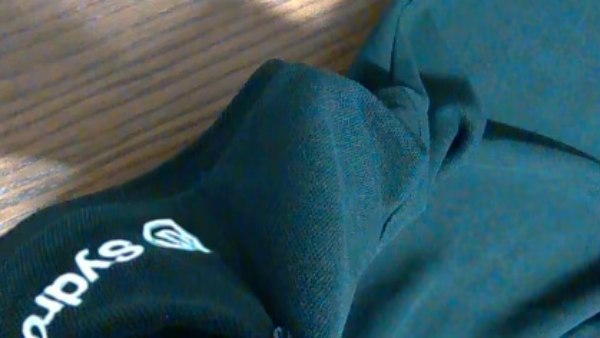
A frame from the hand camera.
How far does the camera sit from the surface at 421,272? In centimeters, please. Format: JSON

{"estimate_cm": 23.4}

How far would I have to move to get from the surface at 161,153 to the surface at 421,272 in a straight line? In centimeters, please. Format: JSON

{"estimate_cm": 13.8}

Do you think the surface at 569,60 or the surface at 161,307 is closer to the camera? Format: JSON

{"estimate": "surface at 161,307"}

